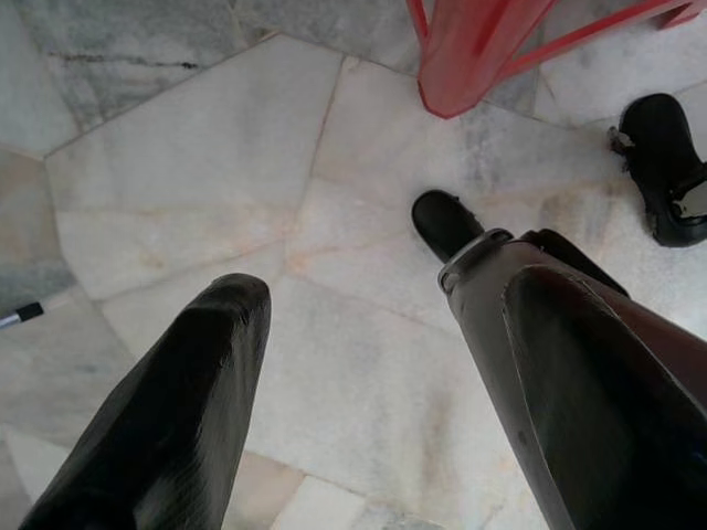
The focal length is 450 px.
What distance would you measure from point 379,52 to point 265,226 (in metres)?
0.28

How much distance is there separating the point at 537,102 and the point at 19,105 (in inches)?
27.98

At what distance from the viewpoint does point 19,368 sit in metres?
0.73

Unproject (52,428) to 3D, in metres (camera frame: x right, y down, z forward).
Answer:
(-0.513, 0.275, 0.758)

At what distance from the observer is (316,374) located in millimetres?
671

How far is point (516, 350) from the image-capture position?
0.10 m

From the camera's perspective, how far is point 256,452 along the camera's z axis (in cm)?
71.8

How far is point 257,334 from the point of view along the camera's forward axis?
3.60 inches

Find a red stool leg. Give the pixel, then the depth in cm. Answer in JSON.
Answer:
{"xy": [475, 56], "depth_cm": 34.5}

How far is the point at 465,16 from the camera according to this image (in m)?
0.30

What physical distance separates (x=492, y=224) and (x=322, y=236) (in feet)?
0.76

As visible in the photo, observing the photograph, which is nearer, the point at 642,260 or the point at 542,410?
the point at 542,410

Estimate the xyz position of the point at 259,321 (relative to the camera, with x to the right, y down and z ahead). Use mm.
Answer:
(-20, 11, 91)

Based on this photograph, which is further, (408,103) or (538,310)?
(408,103)

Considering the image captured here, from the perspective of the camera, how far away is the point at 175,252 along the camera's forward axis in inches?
25.81

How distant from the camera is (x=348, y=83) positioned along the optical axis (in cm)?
58.1

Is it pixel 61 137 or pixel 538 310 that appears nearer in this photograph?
pixel 538 310

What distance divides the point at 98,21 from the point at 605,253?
745 mm
